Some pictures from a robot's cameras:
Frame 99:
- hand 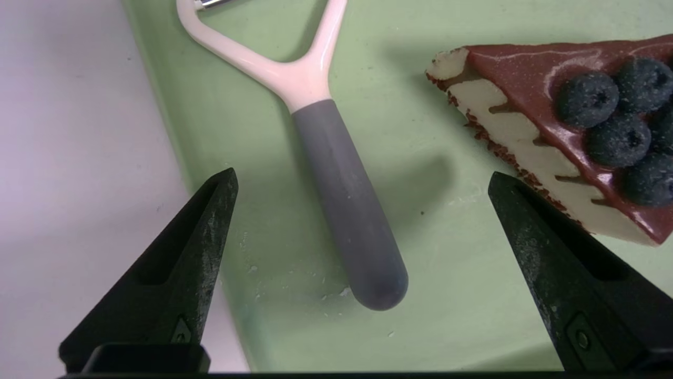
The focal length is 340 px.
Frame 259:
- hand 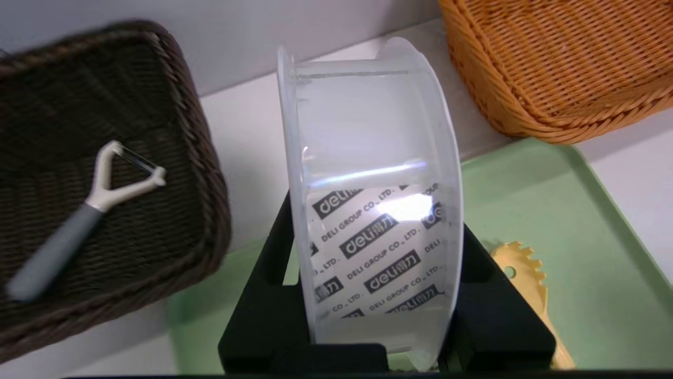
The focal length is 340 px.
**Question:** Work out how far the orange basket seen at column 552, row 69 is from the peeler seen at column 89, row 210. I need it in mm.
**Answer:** approximately 445 millimetres

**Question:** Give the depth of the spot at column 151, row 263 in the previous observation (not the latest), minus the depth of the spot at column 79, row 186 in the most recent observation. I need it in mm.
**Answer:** -231 millimetres

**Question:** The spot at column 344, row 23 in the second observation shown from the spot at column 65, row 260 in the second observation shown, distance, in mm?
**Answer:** approximately 323 millimetres

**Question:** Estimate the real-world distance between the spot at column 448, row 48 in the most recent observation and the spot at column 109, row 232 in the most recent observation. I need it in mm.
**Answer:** approximately 358 millimetres

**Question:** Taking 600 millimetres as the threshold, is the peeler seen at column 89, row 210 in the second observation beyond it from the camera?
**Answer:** nope

